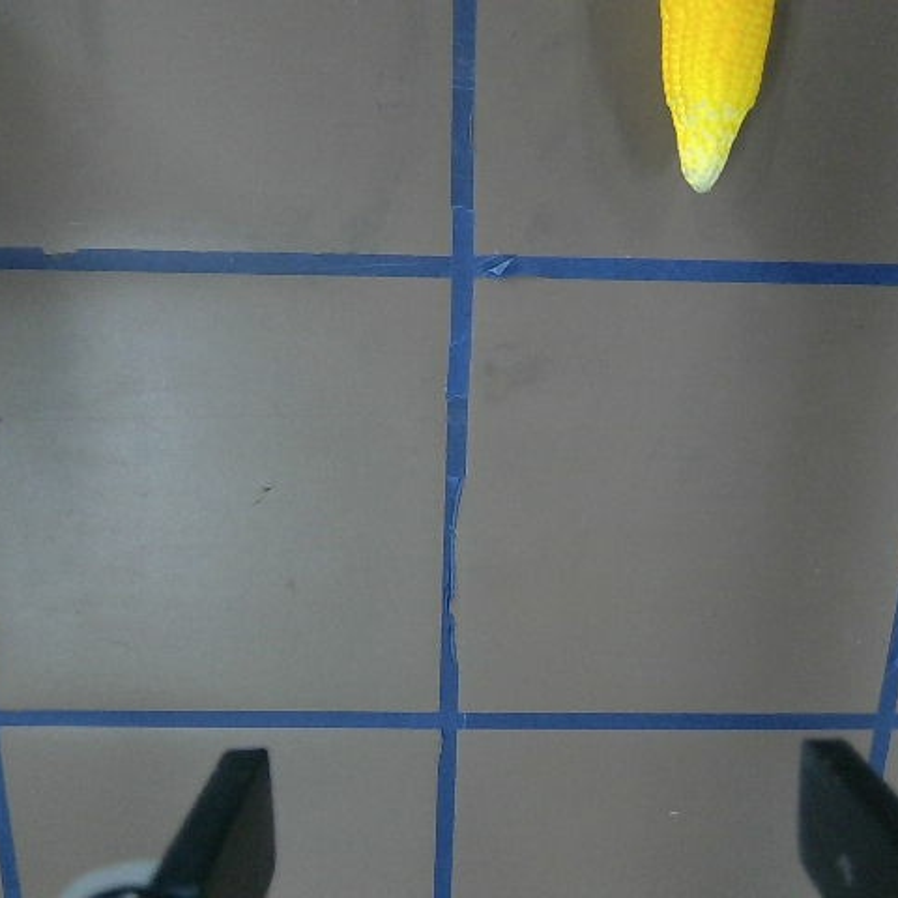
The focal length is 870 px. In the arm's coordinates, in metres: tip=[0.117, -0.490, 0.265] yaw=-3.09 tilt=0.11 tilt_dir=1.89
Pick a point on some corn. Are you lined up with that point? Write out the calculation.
Corn: at (713, 38)
Spot straight below the gripper: (476, 454)
Error right in the picture: about 0.094 m
Error up in the picture: about 0.172 m
Picture right, in the arm's axes = (cos(yaw), sin(yaw)) = (cos(-3.09), sin(-3.09)) = (-0.999, -0.052)
Picture up, in the arm's axes = (-sin(yaw), cos(yaw)) = (0.052, -0.999)
Move = error right * picture right + error up * picture up = 0.094 * (-0.999, -0.052) + 0.172 * (0.052, -0.999) = (-0.085, -0.177) m
Goal = tip + move = (0.117, -0.490) + (-0.085, -0.177) = (0.032, -0.667) m
Distance to move = sqrt((-0.085)^2 + (-0.177)^2) = 0.196 m
Lined up (within 0.02 m)? 0.196 >= 0.02, so no
